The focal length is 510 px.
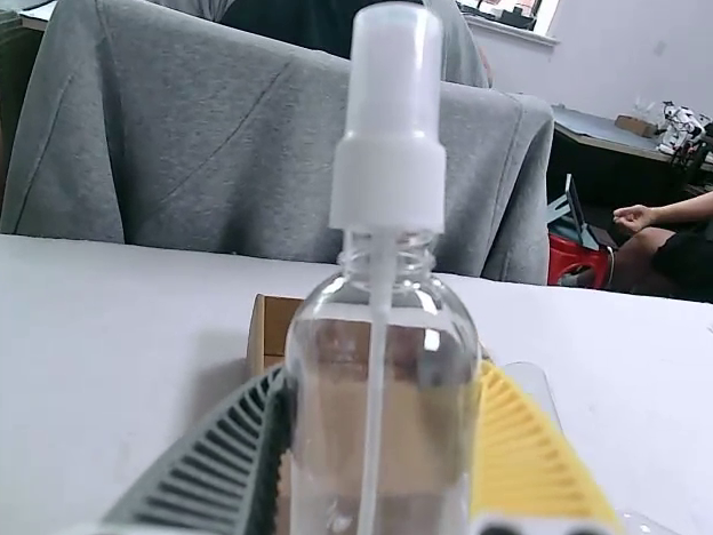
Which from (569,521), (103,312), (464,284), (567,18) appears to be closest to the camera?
(569,521)

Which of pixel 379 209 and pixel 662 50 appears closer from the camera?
pixel 379 209

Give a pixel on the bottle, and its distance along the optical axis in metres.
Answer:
(382, 381), 0.095 metres

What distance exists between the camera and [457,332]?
10.0 centimetres

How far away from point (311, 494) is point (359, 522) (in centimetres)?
1.2

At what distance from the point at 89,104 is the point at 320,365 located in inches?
17.13

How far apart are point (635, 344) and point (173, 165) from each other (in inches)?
18.32

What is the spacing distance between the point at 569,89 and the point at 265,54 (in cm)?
217.7

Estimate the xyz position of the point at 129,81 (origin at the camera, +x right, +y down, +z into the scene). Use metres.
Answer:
(-0.193, -0.158, 0.441)

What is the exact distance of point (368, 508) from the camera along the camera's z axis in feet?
0.330

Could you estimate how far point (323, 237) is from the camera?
0.534 meters

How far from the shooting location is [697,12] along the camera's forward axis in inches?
84.53

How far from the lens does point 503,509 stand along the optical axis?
0.080m

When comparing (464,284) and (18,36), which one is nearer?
(464,284)

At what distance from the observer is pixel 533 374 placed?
0.415 metres

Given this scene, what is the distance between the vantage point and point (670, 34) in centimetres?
219.5

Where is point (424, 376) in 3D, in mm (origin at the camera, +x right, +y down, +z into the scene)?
(13, 20, 95)

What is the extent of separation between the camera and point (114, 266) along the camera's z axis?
16.95 inches
